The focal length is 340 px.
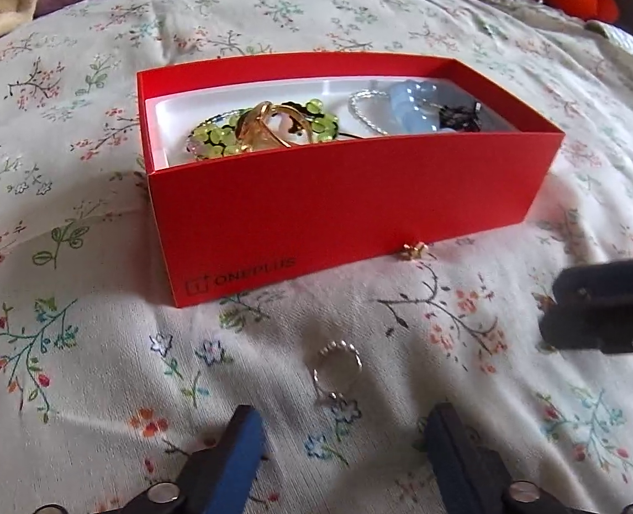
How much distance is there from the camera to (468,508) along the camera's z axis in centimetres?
6.9

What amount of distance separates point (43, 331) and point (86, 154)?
11.8cm

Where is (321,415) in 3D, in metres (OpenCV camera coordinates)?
(0.001, 0.049, 0.118)

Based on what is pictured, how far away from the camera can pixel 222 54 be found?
292 mm

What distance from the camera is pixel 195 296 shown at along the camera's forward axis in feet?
0.466

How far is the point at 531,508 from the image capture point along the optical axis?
0.061 metres

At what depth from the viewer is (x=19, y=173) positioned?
18.9 cm

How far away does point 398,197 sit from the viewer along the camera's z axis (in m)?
0.149

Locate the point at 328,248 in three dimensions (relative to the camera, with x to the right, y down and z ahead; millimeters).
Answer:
(4, -3, 153)

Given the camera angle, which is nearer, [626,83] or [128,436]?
[128,436]

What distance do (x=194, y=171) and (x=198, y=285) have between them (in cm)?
4.6

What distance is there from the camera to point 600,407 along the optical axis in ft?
0.407

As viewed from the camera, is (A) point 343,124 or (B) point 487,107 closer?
(A) point 343,124

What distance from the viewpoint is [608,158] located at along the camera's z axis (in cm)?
26.3

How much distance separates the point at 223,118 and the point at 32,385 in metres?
0.134

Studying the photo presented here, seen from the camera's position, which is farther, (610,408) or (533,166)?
(533,166)

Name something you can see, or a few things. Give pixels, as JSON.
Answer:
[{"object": "bracelets", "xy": [261, 132]}]

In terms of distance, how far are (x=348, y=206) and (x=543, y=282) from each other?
0.101 m
